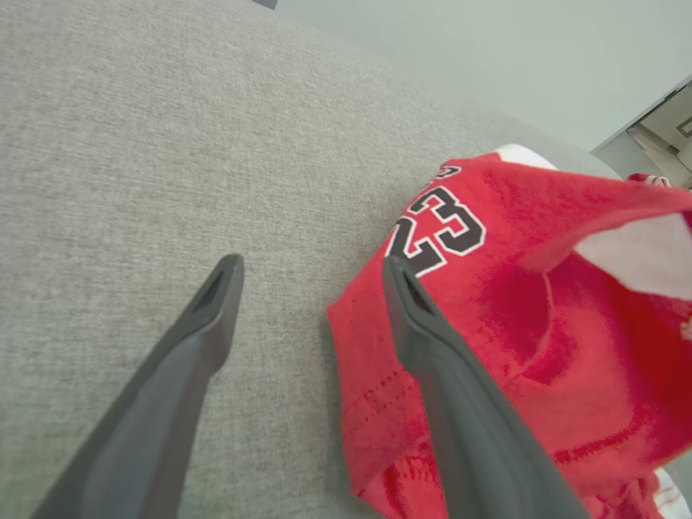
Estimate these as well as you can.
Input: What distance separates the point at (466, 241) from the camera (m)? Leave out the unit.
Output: 0.124
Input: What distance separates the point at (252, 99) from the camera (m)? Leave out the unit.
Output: 0.176
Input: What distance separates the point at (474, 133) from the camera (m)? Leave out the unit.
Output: 0.312
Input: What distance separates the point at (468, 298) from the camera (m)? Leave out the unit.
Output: 0.114
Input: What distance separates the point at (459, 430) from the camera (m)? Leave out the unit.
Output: 0.065
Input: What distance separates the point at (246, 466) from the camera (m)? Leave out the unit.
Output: 0.095
